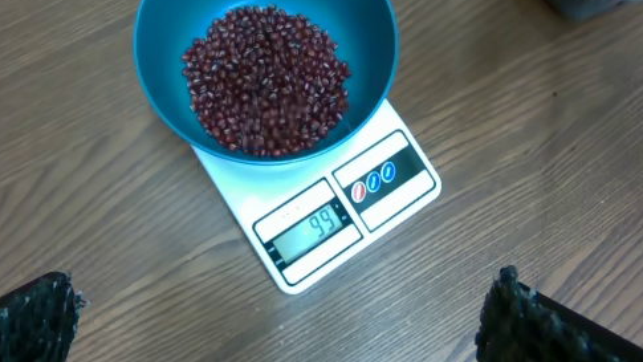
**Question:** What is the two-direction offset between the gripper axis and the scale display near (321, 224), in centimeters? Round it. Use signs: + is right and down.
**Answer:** (3, 13)

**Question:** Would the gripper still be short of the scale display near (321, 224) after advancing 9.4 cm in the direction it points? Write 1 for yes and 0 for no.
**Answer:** 1

